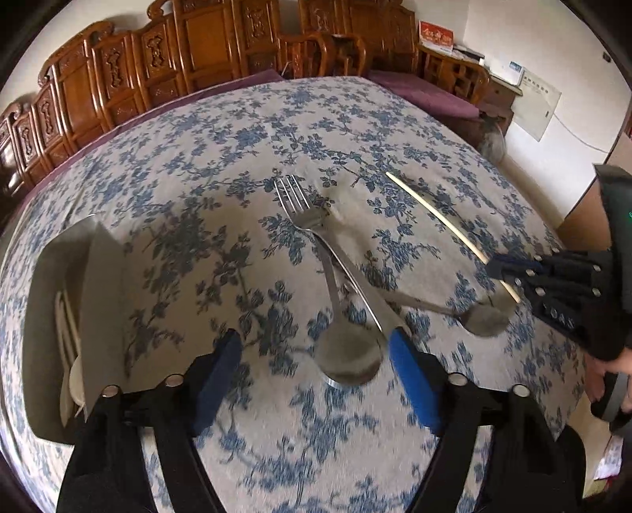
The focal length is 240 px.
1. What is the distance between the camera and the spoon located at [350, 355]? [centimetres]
14.4 centimetres.
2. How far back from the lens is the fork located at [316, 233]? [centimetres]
21.0 centimetres.
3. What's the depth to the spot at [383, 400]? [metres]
0.140 metres.
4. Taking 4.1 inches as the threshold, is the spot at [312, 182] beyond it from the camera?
Yes.
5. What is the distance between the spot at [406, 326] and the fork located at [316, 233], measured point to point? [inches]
4.2 inches.
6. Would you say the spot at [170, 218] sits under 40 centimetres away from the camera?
Yes.
